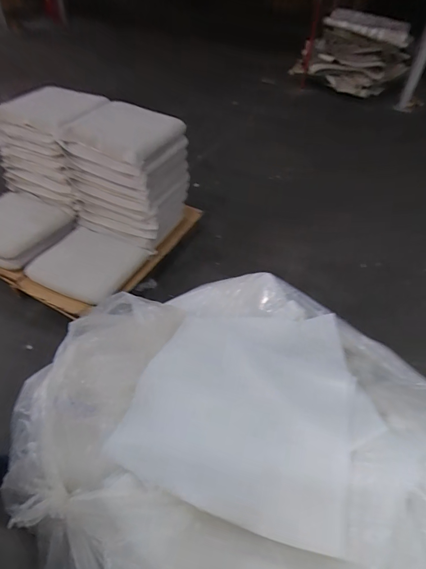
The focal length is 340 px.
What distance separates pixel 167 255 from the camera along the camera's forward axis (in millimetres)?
1859

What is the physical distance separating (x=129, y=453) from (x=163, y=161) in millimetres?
1279

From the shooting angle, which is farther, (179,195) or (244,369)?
(179,195)

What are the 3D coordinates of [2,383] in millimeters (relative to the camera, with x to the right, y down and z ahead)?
(-854, 400, 1401)

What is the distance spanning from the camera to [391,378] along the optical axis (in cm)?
98.7

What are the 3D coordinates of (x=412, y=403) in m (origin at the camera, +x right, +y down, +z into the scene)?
(0.473, 0.281, 0.818)

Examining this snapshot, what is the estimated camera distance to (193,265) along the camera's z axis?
1.882m

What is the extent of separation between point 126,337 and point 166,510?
45.1 centimetres

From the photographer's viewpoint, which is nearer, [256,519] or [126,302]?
[256,519]

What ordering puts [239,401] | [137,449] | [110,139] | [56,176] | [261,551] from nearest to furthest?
[261,551]
[137,449]
[239,401]
[110,139]
[56,176]

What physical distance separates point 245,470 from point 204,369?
1.014 feet

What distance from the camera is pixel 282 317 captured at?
1173mm

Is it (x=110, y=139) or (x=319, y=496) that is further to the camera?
(x=110, y=139)

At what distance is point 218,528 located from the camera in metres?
0.704

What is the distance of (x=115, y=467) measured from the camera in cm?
78.7

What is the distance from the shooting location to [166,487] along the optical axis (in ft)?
2.531

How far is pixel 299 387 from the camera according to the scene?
959mm

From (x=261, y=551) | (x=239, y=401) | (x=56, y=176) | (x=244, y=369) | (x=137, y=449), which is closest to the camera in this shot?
(x=261, y=551)

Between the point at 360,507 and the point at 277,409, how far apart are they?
0.938 feet

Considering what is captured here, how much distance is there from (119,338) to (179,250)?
96.2 centimetres

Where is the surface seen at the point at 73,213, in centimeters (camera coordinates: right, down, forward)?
(-74.1, -37.3, 182.8)

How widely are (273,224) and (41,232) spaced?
1.329 m

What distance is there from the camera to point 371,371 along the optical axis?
40.08 inches
